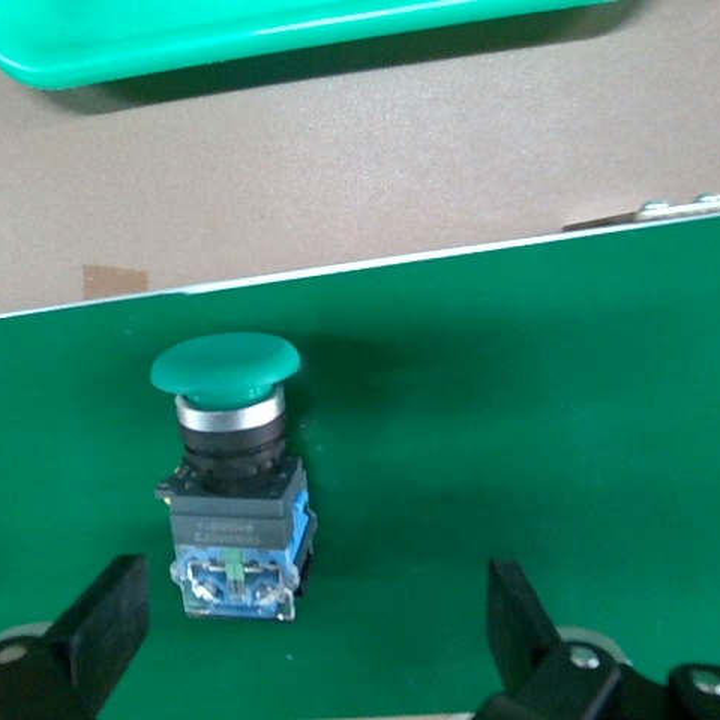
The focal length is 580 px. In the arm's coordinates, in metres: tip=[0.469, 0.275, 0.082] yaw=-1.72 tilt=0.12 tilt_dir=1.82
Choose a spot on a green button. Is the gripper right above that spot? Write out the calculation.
Green button: at (225, 371)
Spot straight below the gripper: (332, 542)
Error right in the picture ≈ -0.024 m
Error up in the picture ≈ 0.059 m
Picture right, in the arm's axes = (cos(yaw), sin(yaw)) = (cos(-1.72), sin(-1.72)) = (-0.149, -0.989)
Picture up, in the arm's axes = (-sin(yaw), cos(yaw)) = (0.989, -0.149)
Move = error right × picture right + error up × picture up = -0.024 × (-0.149, -0.989) + 0.059 × (0.989, -0.149) = (0.062, 0.015) m
New position = tip + move = (0.469, 0.275) + (0.062, 0.015) = (0.531, 0.290) m
Length of the move = √(0.062² + 0.015²) = 0.064 m
Lined up (within 0.02 m)? 0.064 ≥ 0.02, so no
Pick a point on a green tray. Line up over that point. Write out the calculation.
Green tray: at (48, 44)
Spot straight below the gripper: (332, 542)
Error right in the picture ≈ -0.113 m
Error up in the picture ≈ 0.171 m
Picture right, in the arm's axes = (cos(yaw), sin(yaw)) = (cos(-1.72), sin(-1.72)) = (-0.149, -0.989)
Picture up, in the arm's axes = (-sin(yaw), cos(yaw)) = (0.989, -0.149)
Move = error right × picture right + error up × picture up = -0.113 × (-0.149, -0.989) + 0.171 × (0.989, -0.149) = (0.186, 0.086) m
New position = tip + move = (0.469, 0.275) + (0.186, 0.086) = (0.655, 0.361) m
Length of the move = √(0.186² + 0.086²) = 0.205 m
Already lined up (within 0.02 m)? 0.205 ≥ 0.02, so no
